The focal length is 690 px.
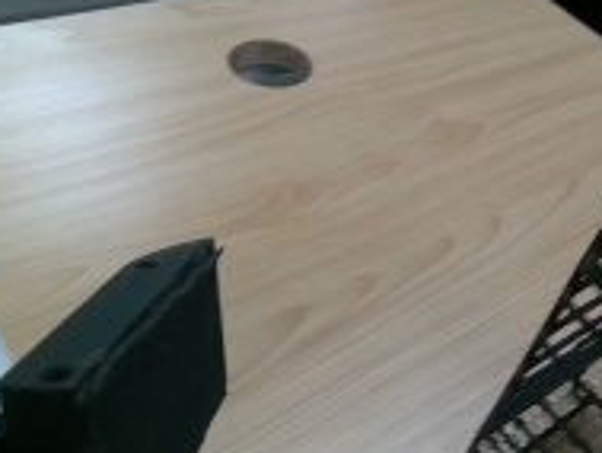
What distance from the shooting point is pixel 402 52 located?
447 mm

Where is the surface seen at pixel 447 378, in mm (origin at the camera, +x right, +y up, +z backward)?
(60, -62, -277)

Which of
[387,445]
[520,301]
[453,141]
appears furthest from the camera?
[453,141]

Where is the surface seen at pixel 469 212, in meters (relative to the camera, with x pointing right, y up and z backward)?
(0.087, 0.007, -0.347)

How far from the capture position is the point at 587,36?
1.607ft

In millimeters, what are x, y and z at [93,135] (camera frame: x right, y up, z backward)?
(-99, 44, -363)

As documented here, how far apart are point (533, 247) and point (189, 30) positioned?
246 mm

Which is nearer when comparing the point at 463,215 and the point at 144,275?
the point at 144,275

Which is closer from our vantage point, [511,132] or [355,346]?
[355,346]

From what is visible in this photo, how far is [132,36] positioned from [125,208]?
14.1 centimetres

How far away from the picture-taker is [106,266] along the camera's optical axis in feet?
1.004

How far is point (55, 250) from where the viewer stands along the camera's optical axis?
0.311 m

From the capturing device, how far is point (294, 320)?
29.3 cm

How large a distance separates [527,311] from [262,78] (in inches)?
8.09

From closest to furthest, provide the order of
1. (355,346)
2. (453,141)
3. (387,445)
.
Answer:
(387,445), (355,346), (453,141)

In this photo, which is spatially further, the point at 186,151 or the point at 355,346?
the point at 186,151

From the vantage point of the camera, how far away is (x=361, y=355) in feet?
0.927

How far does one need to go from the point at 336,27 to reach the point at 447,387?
0.894 feet

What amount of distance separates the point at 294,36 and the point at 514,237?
199 mm

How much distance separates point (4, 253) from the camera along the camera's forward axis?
30.7 centimetres

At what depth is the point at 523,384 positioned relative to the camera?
22.6 cm

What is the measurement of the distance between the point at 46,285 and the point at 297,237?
10.5cm

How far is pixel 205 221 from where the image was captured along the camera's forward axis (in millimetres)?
328
